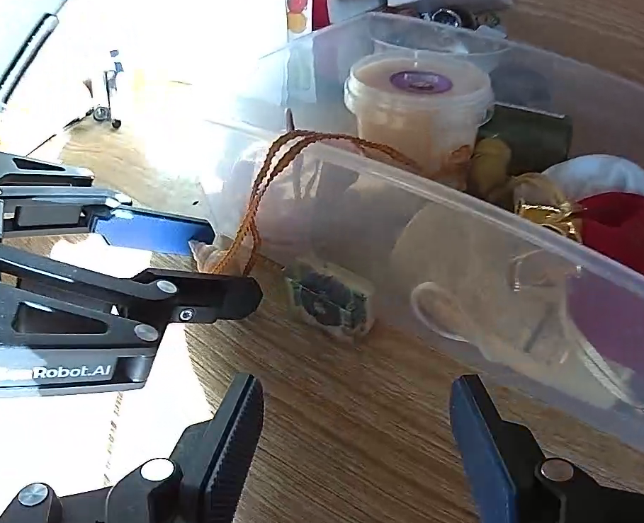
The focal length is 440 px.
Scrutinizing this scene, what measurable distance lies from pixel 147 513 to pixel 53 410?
0.12 m

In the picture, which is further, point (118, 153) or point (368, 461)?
point (118, 153)

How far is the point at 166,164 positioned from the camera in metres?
0.26

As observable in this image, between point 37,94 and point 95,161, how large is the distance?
0.14m

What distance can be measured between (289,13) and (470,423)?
0.29m

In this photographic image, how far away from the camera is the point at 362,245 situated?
0.16 meters

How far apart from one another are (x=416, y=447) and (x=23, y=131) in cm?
38.0

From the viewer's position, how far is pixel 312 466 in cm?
13.1

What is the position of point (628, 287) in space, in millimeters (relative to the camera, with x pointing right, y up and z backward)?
(82, -6, -97)

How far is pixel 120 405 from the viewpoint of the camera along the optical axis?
0.15m

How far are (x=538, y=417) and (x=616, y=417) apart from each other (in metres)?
0.03

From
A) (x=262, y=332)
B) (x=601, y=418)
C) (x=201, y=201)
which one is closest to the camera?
(x=601, y=418)

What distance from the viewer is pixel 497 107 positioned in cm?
20.6

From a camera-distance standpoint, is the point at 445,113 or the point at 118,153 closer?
the point at 445,113

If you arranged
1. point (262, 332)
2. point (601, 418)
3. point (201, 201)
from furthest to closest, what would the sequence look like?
1. point (201, 201)
2. point (262, 332)
3. point (601, 418)

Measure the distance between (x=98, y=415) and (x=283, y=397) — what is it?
0.08 m

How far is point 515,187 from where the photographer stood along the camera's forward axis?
0.600 feet

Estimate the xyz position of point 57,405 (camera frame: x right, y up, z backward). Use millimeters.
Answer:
(-112, -58, -152)

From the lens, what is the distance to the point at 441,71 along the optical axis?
0.18 meters

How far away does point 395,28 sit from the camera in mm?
246

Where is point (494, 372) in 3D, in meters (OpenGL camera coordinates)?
(0.064, -0.041, -0.150)

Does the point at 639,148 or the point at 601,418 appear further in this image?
the point at 639,148

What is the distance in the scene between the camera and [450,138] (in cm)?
17.5
